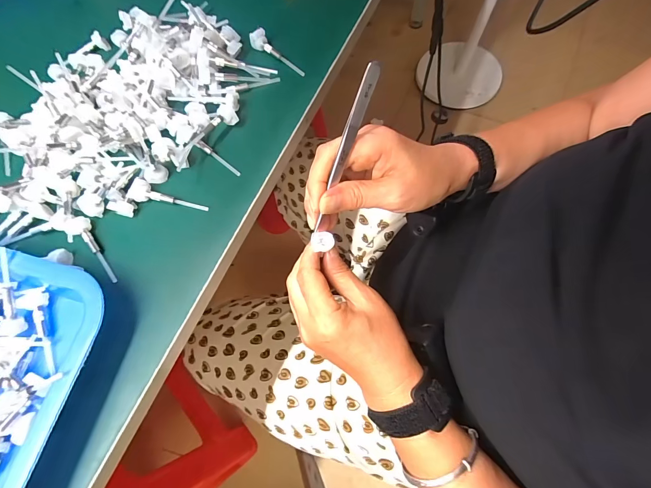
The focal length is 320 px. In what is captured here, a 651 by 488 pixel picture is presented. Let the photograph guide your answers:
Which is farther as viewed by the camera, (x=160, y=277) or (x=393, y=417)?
(x=160, y=277)

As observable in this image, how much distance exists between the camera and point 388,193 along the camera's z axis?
0.786 ft

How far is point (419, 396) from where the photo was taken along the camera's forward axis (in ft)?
0.788

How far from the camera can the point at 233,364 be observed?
18.42 inches

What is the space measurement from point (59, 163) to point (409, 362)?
339 mm

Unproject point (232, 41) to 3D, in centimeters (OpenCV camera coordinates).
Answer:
(-9.5, -20.6, 32.4)

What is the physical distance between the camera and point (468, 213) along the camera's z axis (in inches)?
13.44

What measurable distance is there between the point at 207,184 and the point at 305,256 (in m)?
0.112

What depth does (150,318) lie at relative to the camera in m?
0.263

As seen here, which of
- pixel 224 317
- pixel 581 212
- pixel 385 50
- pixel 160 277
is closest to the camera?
pixel 581 212

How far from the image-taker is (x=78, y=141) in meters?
0.284

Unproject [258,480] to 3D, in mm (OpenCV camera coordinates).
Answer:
(-172, 607, 838)

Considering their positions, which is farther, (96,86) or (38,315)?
(96,86)

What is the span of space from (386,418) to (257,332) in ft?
0.894

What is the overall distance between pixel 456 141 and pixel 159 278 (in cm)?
28.2

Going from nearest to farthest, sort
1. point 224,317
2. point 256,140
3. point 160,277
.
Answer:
point 160,277, point 256,140, point 224,317

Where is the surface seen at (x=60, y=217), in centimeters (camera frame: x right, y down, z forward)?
(-22.6, -2.3, 27.2)

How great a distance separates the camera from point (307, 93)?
0.316 metres

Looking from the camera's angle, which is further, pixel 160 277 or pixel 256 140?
pixel 256 140

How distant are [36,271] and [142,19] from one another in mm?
267

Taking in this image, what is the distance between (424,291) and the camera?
34.7cm

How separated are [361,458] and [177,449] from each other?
2.382 feet

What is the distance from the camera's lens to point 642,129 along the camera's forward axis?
237 mm
